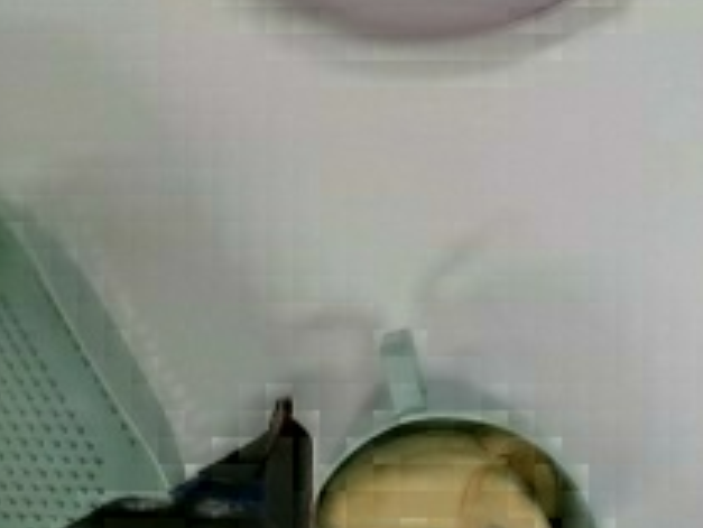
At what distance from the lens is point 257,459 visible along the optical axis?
14.2 centimetres

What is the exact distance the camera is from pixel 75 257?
423mm

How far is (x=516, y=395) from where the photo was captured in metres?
0.42

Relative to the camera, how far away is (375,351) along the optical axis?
1.408 ft

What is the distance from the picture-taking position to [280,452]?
0.14 meters
